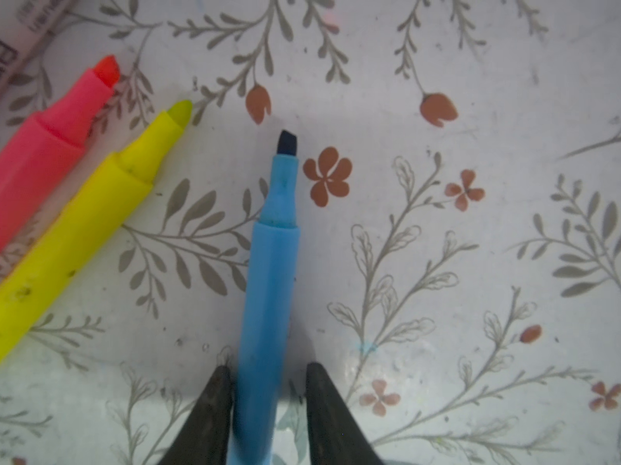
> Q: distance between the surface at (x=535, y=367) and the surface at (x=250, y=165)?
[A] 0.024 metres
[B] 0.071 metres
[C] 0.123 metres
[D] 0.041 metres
[C]
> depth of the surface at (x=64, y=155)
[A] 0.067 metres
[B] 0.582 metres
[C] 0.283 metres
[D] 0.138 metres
[A]
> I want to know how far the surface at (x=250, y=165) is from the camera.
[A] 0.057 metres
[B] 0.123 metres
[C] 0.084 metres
[C]
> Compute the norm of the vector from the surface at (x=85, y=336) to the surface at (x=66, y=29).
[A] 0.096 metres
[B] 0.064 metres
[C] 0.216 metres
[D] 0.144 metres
[A]
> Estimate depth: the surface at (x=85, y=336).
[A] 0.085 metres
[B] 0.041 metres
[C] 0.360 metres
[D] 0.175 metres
[A]
